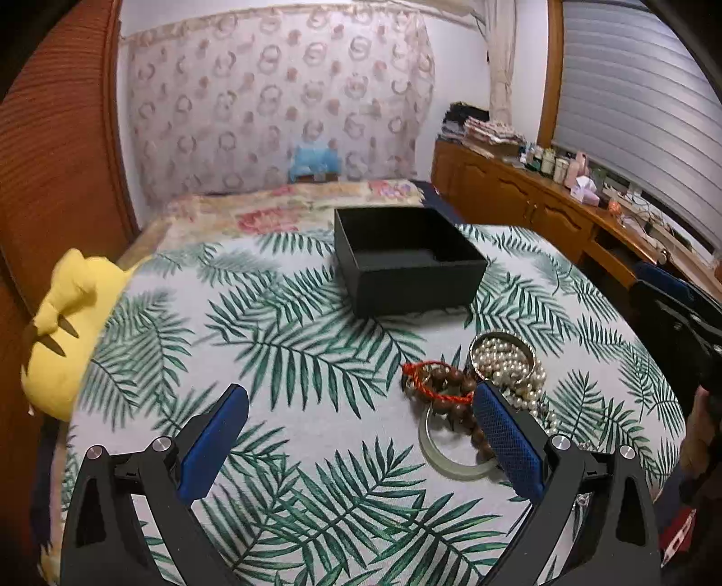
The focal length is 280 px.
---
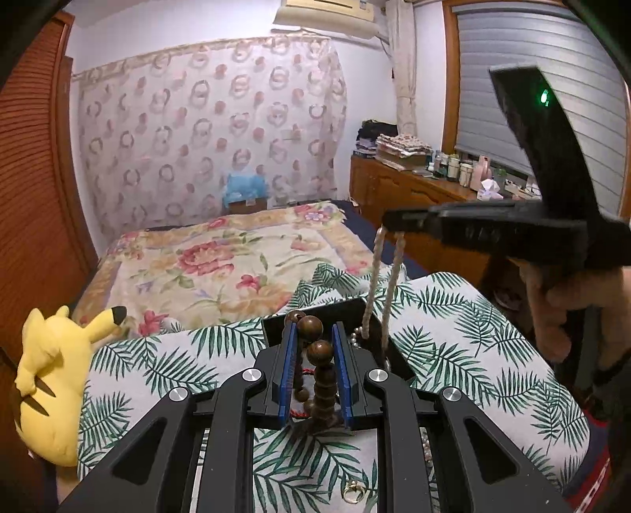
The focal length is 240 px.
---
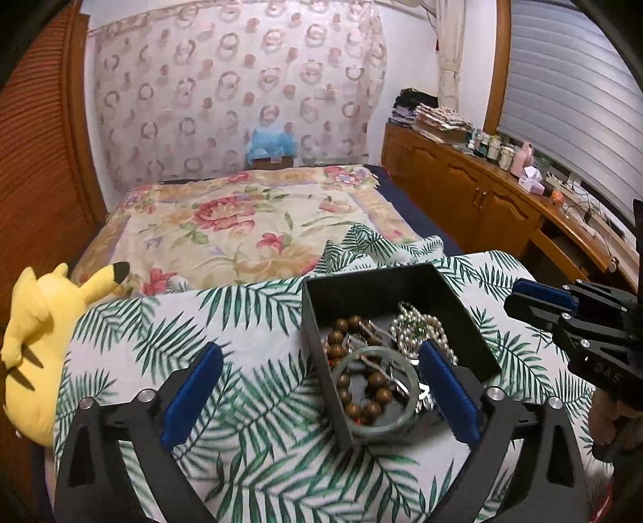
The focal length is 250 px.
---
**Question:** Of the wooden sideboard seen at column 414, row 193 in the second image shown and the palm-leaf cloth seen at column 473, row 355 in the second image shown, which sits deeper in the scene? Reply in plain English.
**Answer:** The wooden sideboard, it's more distant.

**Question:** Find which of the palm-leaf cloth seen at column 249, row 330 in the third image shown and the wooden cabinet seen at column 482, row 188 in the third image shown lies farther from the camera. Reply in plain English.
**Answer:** The wooden cabinet is the farther one.

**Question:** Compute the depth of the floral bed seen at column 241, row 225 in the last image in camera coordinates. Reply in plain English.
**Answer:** The camera is 86.0 centimeters from the floral bed seen at column 241, row 225 in the last image.

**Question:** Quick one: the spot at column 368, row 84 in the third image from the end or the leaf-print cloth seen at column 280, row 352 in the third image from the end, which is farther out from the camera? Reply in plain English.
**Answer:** My answer is the spot at column 368, row 84 in the third image from the end.

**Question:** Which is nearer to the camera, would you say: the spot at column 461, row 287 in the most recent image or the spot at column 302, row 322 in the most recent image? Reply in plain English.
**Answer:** The spot at column 302, row 322 in the most recent image, by the look of it.

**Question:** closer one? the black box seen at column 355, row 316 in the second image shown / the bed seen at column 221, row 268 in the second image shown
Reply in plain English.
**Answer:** The black box is nearer the lens.

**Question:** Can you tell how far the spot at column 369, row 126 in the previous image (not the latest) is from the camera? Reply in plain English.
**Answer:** About 181.8 centimeters from the camera.

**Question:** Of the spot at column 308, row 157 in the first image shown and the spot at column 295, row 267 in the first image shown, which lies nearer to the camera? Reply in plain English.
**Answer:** The spot at column 295, row 267 in the first image shown.

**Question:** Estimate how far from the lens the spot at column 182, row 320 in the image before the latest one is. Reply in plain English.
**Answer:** About 67.0 centimeters.

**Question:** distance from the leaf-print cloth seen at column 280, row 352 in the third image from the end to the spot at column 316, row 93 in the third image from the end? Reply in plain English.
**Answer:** Looks like 205.5 centimeters.

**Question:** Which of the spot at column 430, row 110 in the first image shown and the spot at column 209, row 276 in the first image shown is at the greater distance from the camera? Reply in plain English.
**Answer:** The spot at column 430, row 110 in the first image shown is the farther one.

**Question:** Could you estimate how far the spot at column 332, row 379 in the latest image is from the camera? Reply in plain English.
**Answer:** About 13.9 centimeters from the camera.

